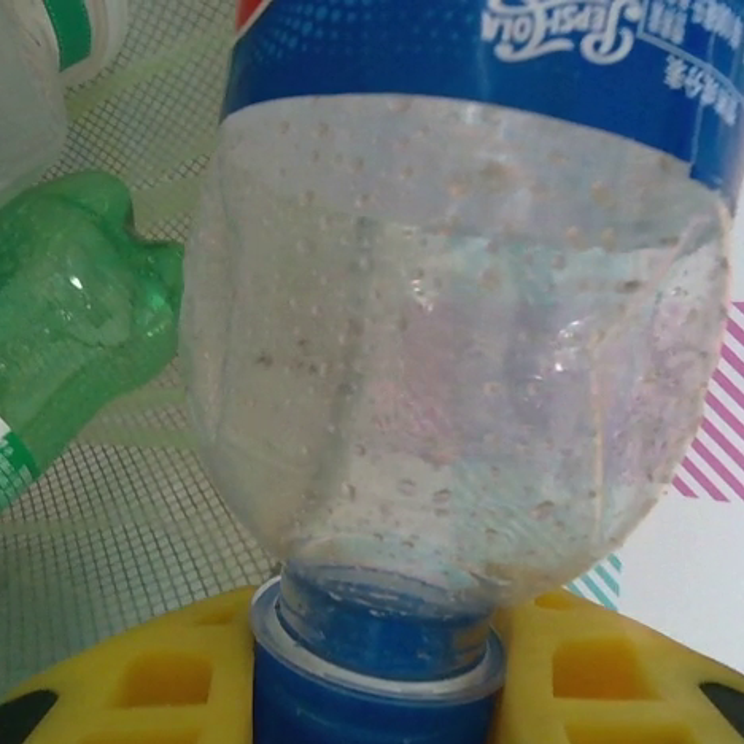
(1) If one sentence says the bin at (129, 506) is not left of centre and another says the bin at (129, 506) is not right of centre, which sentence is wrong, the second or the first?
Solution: the first
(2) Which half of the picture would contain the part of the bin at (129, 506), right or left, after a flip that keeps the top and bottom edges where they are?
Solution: right
